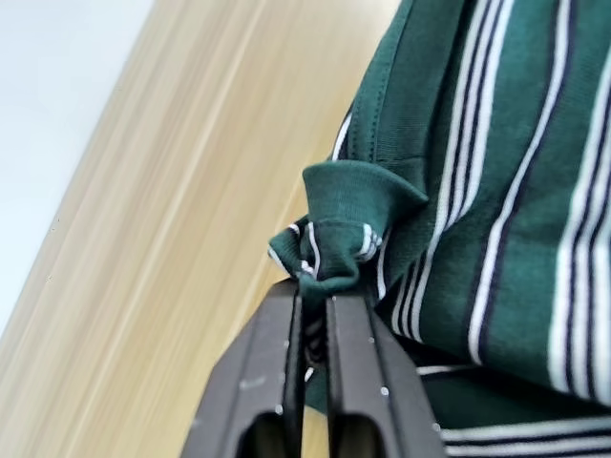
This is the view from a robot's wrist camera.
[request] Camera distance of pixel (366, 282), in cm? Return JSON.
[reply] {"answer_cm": 8.1}
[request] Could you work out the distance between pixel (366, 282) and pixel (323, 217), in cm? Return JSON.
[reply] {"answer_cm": 2.2}
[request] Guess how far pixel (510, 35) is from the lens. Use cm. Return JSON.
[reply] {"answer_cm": 7.6}
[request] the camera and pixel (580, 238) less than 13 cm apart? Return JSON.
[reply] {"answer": true}
